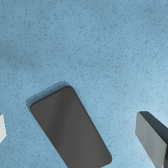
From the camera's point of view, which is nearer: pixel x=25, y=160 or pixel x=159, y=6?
pixel x=159, y=6
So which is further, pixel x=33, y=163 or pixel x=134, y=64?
pixel x=33, y=163
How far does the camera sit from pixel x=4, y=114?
roughly 22.3 centimeters
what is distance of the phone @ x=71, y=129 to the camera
roughly 22.3 centimeters
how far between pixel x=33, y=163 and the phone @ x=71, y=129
roughly 9.4 centimeters
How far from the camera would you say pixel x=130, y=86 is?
roughly 21.7 centimeters
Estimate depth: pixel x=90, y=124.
roughly 22.2 centimeters
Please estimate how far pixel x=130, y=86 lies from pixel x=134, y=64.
roughly 3.4 centimeters
